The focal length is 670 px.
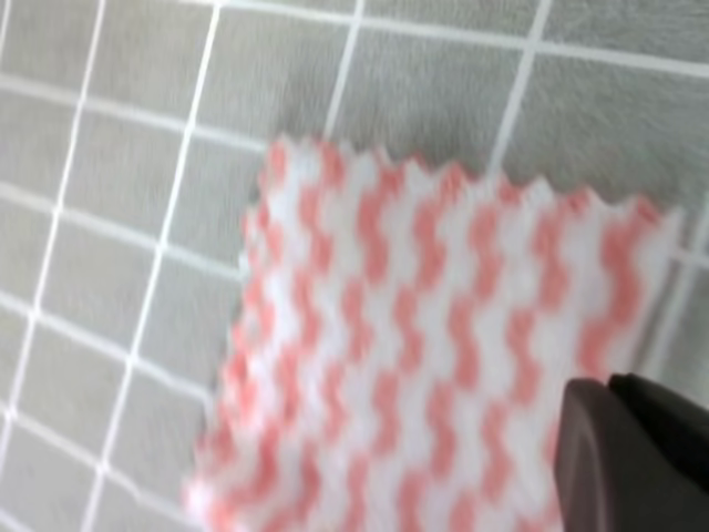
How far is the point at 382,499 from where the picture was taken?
17.9 centimetres

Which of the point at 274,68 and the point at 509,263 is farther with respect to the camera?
the point at 274,68

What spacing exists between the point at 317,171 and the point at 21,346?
5.26 inches

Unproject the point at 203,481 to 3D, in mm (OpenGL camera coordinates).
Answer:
(-42, -60, -206)

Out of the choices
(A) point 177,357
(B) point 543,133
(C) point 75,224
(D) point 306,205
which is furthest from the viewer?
(C) point 75,224

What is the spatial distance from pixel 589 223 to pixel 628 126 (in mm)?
23

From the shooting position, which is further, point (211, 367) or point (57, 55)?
point (57, 55)

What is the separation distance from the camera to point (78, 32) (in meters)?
0.231

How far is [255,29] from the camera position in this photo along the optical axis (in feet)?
0.648

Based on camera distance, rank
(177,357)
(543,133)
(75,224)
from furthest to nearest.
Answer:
(75,224) > (177,357) > (543,133)

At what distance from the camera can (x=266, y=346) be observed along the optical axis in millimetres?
195

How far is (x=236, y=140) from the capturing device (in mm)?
201

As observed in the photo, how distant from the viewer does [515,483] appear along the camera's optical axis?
163 millimetres

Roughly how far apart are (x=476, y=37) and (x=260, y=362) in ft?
0.345

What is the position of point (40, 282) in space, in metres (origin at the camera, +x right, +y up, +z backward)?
(-0.107, 0.001, -0.240)

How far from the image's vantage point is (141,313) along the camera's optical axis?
0.218 metres

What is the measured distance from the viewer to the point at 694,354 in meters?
0.145

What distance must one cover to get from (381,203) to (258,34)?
6.5cm

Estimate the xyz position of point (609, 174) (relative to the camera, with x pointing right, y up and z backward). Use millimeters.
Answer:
(61, 25, -154)

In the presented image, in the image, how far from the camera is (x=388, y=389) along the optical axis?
178mm

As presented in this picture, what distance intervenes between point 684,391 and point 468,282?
0.173ft
